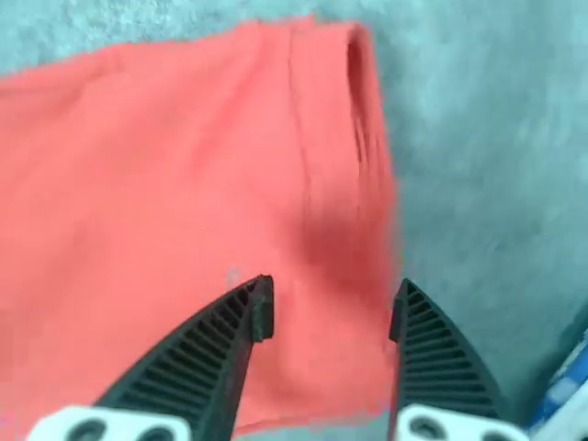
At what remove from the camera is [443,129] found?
17.4cm

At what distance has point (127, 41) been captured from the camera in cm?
15.8

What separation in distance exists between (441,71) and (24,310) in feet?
0.639

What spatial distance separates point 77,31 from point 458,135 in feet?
0.511

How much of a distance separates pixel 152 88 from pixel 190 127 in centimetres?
1.8

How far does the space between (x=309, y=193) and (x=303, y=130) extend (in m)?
0.024

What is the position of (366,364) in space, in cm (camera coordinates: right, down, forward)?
(2.5, 5.7, 16.5)

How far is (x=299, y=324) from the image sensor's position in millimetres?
166

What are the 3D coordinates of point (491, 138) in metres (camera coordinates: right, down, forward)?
(0.080, -0.035, 0.176)

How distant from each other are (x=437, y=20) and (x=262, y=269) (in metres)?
0.123

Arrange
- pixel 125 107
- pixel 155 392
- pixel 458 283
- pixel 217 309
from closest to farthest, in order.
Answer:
pixel 155 392 → pixel 217 309 → pixel 125 107 → pixel 458 283

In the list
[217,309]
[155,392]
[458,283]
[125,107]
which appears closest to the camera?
[155,392]

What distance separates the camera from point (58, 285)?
16.6 centimetres

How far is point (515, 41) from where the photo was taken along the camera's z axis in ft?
0.565

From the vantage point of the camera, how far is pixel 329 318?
0.539 feet

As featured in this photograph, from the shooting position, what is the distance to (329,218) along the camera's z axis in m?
0.159

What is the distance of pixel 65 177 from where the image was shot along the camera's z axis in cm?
15.3

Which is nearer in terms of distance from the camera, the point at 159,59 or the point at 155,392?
the point at 155,392

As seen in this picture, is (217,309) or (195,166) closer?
(217,309)

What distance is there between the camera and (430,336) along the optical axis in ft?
0.337

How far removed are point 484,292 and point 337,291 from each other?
2.78 inches

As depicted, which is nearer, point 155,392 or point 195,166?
point 155,392

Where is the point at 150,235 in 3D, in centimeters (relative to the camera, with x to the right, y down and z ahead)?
(-5.9, 0.6, 16.0)
